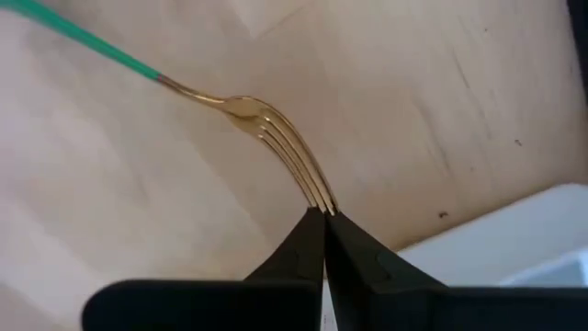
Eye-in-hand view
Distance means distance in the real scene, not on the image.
Prompt: Estimate the distance that separates the spot at [190, 81] and the spot at [514, 74]. Tell me briefly.
Response: Estimated: 13.5 cm.

Prompt: For this image, is the spot at [514, 74] less than 20 cm away from the camera? Write 1 for yes and 0 for no.
Response: 1

Prompt: Estimate the distance between the camera and the spot at [372, 76]. Tell me briefly.
Response: 12.4 cm.

Prompt: Along the viewing direction, how far away is the spot at [190, 81]? Tell me briefly.
Response: About 12.4 cm from the camera.

Prompt: distance between the spot at [372, 76] and the spot at [216, 131]? Tell me briefly.
Response: Best guess: 7.1 cm.

